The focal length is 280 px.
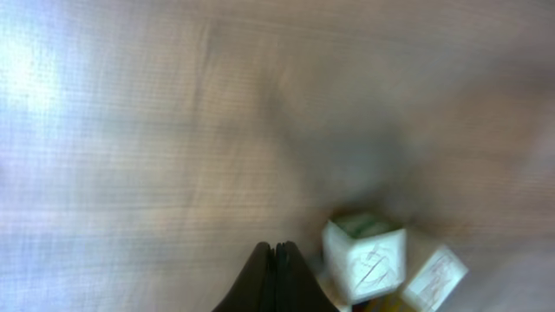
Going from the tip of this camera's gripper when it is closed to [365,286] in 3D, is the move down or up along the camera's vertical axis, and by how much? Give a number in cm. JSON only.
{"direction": "down", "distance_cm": 3.1}

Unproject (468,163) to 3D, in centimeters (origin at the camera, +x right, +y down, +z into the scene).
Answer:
(12.7, 0.4, 18.7)

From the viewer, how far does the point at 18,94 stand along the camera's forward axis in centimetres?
11.5

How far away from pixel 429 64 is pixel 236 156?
126 millimetres

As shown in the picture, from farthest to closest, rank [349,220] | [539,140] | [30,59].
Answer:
1. [539,140]
2. [349,220]
3. [30,59]

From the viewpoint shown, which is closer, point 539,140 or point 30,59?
point 30,59

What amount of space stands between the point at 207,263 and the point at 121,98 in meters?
0.09

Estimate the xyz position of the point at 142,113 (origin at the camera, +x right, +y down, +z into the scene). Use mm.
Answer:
(-62, -20, 129)

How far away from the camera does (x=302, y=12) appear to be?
141mm

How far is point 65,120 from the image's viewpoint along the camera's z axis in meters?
0.12

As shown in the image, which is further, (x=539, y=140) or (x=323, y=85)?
(x=539, y=140)

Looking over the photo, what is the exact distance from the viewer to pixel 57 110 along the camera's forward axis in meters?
0.12

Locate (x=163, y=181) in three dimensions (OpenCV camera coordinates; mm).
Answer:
(-56, 12, 136)

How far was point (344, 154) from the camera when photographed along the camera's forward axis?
0.16 meters

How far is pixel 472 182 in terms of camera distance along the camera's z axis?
0.625 ft

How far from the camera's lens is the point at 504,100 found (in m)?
0.19

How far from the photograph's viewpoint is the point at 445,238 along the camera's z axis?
0.19m

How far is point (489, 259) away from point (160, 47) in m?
0.26

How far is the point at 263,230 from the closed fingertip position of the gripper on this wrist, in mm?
59

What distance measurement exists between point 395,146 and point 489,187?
8.7cm

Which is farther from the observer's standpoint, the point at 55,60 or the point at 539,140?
the point at 539,140

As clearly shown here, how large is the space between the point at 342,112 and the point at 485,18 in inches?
4.40

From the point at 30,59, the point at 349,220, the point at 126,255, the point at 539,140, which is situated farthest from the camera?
the point at 539,140

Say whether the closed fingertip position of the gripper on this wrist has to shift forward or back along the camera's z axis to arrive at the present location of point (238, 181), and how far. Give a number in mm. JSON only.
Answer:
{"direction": "forward", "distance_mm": 50}

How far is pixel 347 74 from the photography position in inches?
6.02

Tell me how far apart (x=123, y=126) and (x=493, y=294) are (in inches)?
11.01

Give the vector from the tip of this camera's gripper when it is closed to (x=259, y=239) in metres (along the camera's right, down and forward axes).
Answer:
(-0.010, 0.012, 0.059)
